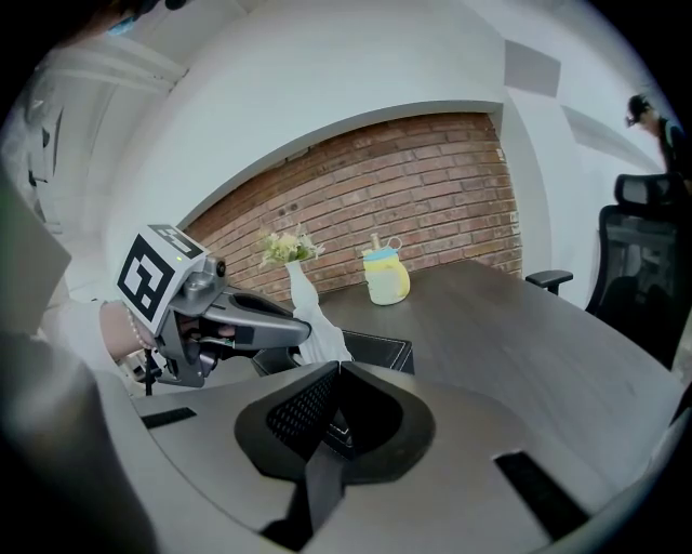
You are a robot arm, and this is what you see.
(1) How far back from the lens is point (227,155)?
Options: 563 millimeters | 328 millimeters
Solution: 563 millimeters
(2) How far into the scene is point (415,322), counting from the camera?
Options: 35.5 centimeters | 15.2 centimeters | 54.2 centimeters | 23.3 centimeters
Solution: 35.5 centimeters
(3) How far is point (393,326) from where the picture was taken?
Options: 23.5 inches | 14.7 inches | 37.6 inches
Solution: 14.7 inches
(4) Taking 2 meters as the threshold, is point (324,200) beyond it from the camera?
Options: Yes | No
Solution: No
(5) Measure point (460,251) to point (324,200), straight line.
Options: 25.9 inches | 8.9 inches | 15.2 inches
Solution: 25.9 inches
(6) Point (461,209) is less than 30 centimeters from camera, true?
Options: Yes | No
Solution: No
